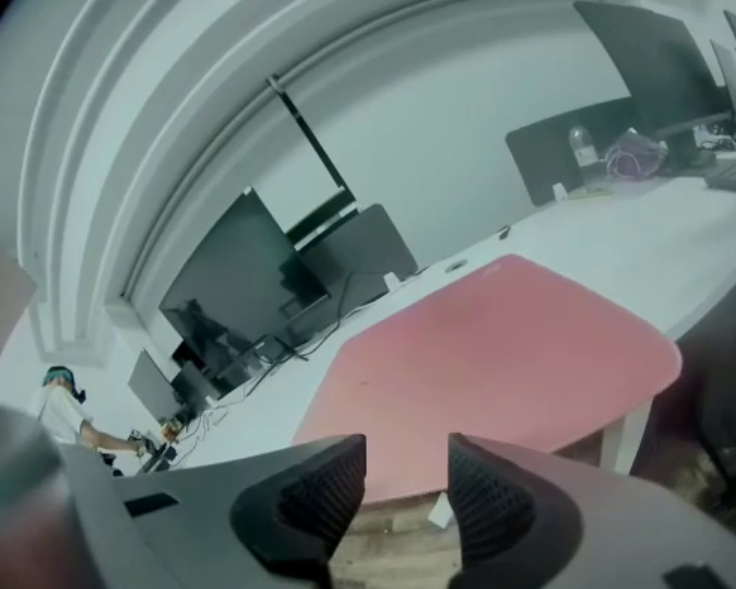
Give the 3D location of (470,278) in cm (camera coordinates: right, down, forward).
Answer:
(21.2, -3.6, 44.6)

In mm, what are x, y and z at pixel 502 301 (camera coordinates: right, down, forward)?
(196, 7, 299)

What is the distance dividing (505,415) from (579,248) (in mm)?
353

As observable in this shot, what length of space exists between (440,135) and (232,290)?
3.090 ft

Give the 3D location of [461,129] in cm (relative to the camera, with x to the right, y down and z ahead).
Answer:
(34.9, -67.3, 77.9)

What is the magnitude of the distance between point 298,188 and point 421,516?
1464 mm

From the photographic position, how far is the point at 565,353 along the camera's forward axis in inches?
6.10

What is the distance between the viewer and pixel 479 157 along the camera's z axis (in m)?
0.794

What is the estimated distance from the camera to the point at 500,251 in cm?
49.7

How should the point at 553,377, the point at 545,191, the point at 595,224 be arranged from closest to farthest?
the point at 553,377 → the point at 595,224 → the point at 545,191

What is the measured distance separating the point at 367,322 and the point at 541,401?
514mm

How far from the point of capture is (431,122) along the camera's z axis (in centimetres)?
79.6

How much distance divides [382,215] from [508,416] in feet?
2.054

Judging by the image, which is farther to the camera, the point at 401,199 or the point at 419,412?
the point at 401,199

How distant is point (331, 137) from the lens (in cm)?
89.4

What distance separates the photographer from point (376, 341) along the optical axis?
452 millimetres

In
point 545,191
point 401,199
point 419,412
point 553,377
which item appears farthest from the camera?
point 401,199

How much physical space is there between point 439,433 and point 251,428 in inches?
19.78

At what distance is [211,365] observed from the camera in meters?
0.812

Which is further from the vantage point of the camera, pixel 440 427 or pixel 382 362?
pixel 382 362

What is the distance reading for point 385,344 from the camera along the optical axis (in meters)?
0.412

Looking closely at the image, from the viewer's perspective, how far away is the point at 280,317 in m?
0.690

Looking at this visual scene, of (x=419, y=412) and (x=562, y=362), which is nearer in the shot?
(x=562, y=362)
